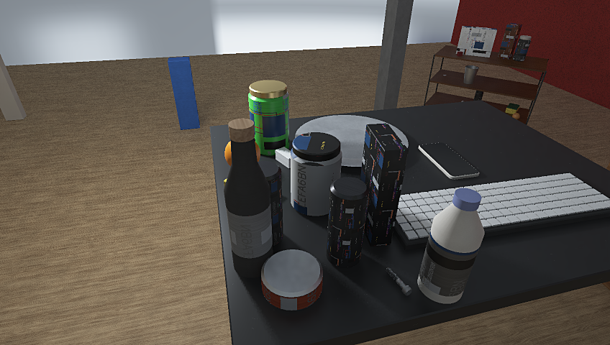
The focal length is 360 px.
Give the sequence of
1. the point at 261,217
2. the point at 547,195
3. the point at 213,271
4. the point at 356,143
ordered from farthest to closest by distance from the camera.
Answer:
the point at 213,271 > the point at 356,143 > the point at 547,195 > the point at 261,217

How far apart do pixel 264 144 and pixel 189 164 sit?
1.769 meters

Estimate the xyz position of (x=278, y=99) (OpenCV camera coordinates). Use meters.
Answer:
(-0.055, -0.153, 0.759)

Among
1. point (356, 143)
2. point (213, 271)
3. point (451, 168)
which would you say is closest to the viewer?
point (451, 168)

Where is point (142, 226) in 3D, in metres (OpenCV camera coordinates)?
(-0.855, 0.281, 1.905)

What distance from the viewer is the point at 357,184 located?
0.496m

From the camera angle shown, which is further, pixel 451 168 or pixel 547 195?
pixel 451 168

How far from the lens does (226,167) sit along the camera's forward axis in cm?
78.4

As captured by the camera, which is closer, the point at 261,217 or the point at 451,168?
the point at 261,217

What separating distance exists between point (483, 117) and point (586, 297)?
1117mm

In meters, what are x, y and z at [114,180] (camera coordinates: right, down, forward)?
(-1.187, 0.047, 2.265)

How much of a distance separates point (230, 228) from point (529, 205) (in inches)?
20.88

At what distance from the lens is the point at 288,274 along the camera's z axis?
48.9 centimetres

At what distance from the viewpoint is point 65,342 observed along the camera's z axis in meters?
1.351

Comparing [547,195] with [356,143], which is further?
[356,143]

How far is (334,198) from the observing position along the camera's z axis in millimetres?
485

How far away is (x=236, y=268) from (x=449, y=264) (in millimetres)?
293

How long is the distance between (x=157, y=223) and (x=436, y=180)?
159.4 cm

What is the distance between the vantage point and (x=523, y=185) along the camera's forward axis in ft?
2.340

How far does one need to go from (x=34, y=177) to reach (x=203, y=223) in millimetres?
1231

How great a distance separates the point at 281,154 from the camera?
785 millimetres

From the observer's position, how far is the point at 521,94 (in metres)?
2.187

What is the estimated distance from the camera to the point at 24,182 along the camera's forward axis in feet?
7.305
